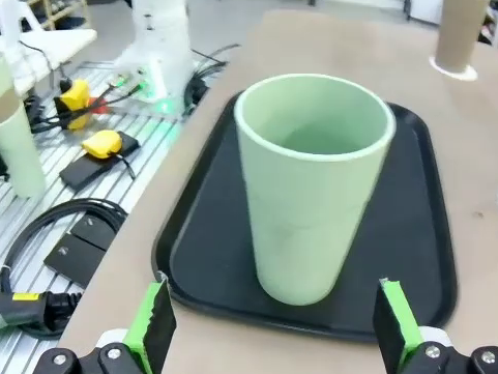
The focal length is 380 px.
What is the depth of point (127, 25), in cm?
315.1
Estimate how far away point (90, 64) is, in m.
0.93
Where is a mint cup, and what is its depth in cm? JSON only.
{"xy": [315, 132], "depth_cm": 25.2}
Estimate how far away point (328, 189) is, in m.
0.18
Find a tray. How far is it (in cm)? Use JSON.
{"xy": [204, 253], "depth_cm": 32.4}
